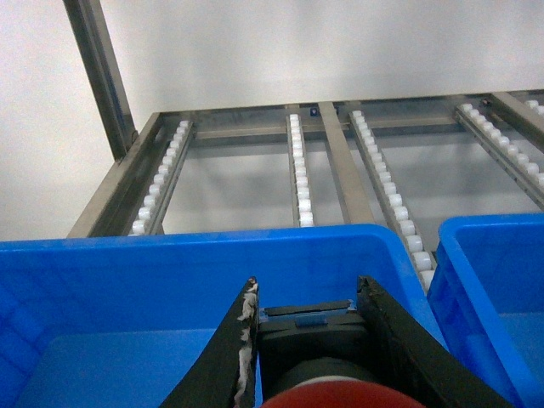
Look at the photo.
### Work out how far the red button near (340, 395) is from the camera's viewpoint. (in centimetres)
5.9 cm.

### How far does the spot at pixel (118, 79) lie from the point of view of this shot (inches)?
29.2 in.

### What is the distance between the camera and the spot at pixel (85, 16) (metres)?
0.640 m.

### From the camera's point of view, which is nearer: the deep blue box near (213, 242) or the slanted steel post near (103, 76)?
The deep blue box.

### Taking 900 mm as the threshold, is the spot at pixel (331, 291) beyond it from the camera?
No.

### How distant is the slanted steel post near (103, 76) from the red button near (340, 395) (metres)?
0.803 m.

